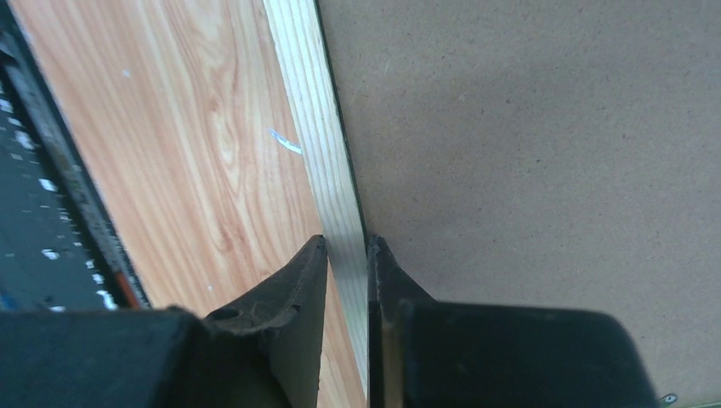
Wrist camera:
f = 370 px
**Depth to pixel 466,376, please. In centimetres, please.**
3.0 centimetres

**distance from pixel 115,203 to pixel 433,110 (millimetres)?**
170 millimetres

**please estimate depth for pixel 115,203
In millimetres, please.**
191 millimetres

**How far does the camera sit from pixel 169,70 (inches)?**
6.5 inches

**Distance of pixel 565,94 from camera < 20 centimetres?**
yep

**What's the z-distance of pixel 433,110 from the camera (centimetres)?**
13.3 centimetres

